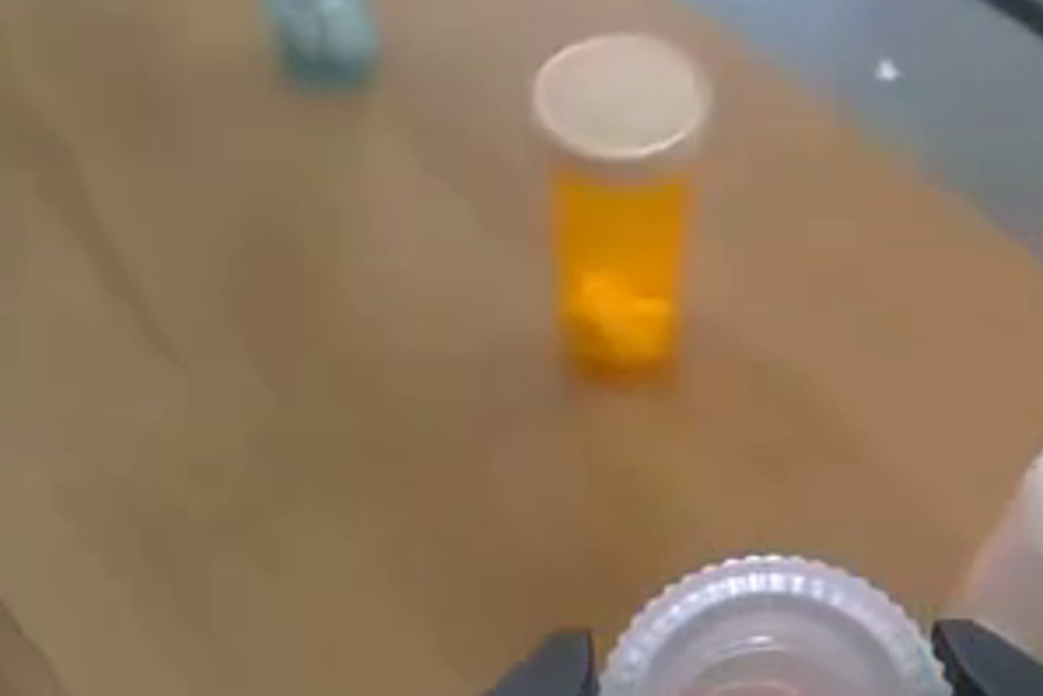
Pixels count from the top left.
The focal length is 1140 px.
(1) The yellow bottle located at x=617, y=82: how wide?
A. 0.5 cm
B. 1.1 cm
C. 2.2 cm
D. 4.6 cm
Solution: C
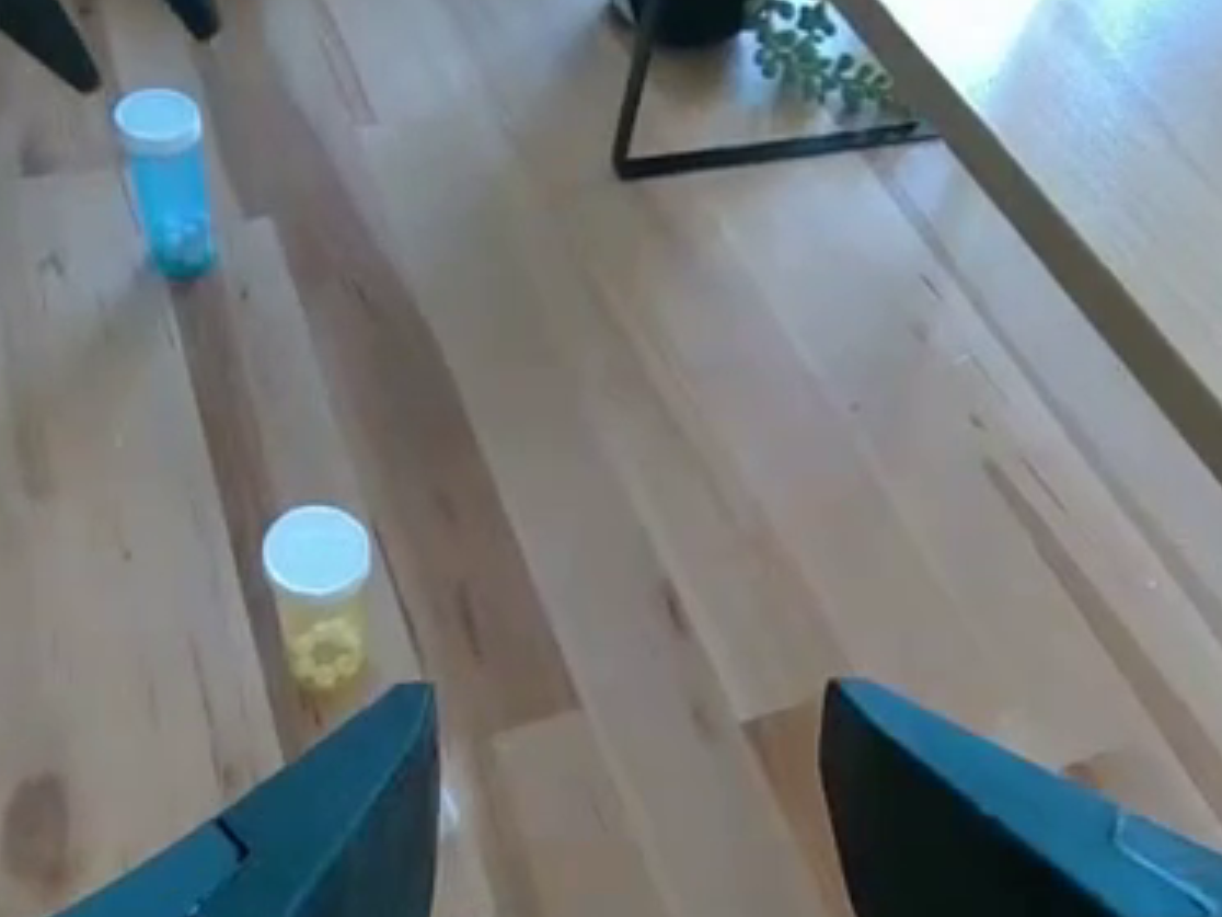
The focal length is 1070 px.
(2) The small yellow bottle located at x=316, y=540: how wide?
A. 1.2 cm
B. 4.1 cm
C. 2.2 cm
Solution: C
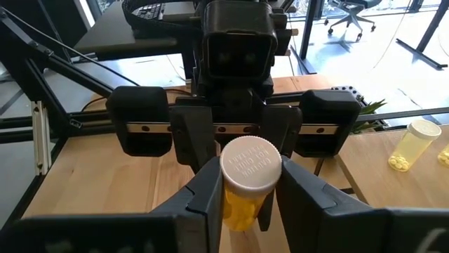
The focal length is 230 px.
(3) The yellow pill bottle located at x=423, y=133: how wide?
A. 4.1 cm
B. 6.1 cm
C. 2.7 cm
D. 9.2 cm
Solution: C
